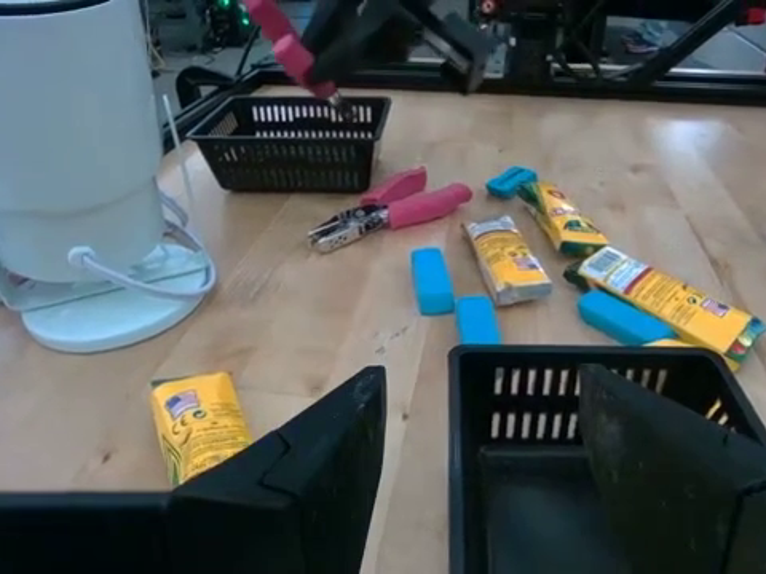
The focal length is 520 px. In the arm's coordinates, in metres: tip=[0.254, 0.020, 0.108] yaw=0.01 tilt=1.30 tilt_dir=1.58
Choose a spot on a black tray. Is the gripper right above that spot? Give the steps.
Black tray: pixel (529, 526)
Going straight down, the gripper lands at: (466, 553)
Gap right in the picture ≈ 0.030 m
Gap up in the picture ≈ 0.041 m
Picture right, in the arm's axes = (cos(yaw), sin(yaw)) = (cos(0.01), sin(0.01)) = (1.000, 0.010)
Picture up, in the arm's axes = (-sin(yaw), cos(yaw)) = (-0.010, 1.000)
Move = gap right × picture right + gap up × picture up = 0.030 × (1.000, 0.010) + 0.041 × (-0.010, 1.000) = (0.030, 0.041) m
Goal = tip + move = (0.254, 0.020) + (0.030, 0.041) = (0.284, 0.061) m
Distance to move = √(0.030² + 0.041²) = 0.051 m
Lined up (within 0.02 m)? 0.051 ≥ 0.02, so no
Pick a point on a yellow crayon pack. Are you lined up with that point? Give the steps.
Yellow crayon pack: pixel (712, 326)
Going straight down, the gripper lands at: (466, 553)
Gap right in the picture ≈ 0.150 m
Gap up in the picture ≈ 0.150 m
Picture right, in the arm's axes = (cos(yaw), sin(yaw)) = (cos(0.01), sin(0.01)) = (1.000, 0.010)
Picture up, in the arm's axes = (-sin(yaw), cos(yaw)) = (-0.010, 1.000)
Move = gap right × picture right + gap up × picture up = 0.150 × (1.000, 0.010) + 0.150 × (-0.010, 1.000) = (0.148, 0.151) m
Goal = tip + move = (0.254, 0.020) + (0.148, 0.151) = (0.402, 0.171) m
Distance to move = √(0.148² + 0.151²) = 0.211 m
Lined up (within 0.02 m)? 0.211 ≥ 0.02, so no
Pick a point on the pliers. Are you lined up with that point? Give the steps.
Pliers: pixel (398, 208)
Going straight down, the gripper lands at: (466, 553)
Gap right in the picture ≈ -0.037 m
Gap up in the picture ≈ 0.294 m
Picture right, in the arm's axes = (cos(yaw), sin(yaw)) = (cos(0.01), sin(0.01)) = (1.000, 0.010)
Picture up, in the arm's axes = (-sin(yaw), cos(yaw)) = (-0.010, 1.000)
Move = gap right × picture right + gap up × picture up = -0.037 × (1.000, 0.010) + 0.294 × (-0.010, 1.000) = (-0.040, 0.294) m
Goal = tip + move = (0.254, 0.020) + (-0.040, 0.294) = (0.214, 0.314) m
Distance to move = √((-0.040)² + 0.294²) = 0.297 m
Lined up (within 0.02 m)? 0.297 ≥ 0.02, so no
